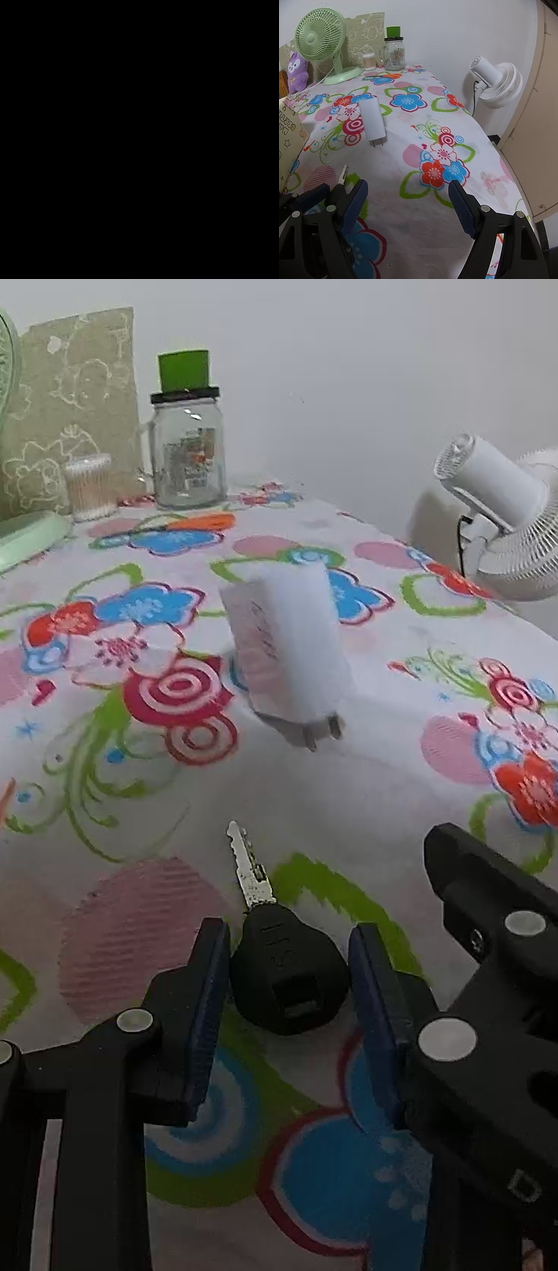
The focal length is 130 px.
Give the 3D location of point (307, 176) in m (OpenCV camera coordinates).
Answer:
(-0.165, 0.053, 0.139)

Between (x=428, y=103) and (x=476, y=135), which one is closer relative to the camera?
(x=476, y=135)

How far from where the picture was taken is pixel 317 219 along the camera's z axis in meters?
0.053

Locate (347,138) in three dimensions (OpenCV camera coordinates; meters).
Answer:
(-0.118, -0.003, 0.198)

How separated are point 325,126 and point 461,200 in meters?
0.264

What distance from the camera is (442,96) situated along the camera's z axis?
31.8cm

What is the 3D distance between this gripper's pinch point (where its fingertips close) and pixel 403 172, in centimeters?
3.6

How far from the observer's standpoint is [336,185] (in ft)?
0.425

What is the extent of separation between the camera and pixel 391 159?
0.571ft

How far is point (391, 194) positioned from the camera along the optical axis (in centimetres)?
13.9

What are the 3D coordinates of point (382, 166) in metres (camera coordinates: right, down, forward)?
(-0.047, 0.035, 0.166)

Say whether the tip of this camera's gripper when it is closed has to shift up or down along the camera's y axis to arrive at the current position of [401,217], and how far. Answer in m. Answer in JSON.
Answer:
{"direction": "down", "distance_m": 0.038}

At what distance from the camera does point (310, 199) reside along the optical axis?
91mm

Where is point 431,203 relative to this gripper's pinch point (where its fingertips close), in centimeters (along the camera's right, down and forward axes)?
(2.4, 2.7, 0.9)

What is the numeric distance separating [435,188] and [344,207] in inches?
4.20

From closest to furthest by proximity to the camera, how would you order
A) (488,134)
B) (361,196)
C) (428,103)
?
(361,196)
(428,103)
(488,134)

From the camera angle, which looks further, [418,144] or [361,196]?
[418,144]

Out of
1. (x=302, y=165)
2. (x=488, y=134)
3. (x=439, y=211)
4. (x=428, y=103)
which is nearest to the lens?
(x=439, y=211)

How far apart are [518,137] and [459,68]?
815 millimetres

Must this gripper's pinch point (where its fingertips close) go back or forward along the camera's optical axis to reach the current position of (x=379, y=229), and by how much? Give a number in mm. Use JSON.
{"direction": "back", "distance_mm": 18}

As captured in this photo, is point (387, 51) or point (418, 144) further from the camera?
point (387, 51)

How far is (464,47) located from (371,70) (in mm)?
495

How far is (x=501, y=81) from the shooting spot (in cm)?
50.2

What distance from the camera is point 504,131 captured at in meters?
1.142

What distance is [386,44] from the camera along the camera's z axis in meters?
0.393

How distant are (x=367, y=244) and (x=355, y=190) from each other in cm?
6.7

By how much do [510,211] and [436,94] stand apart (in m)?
0.294
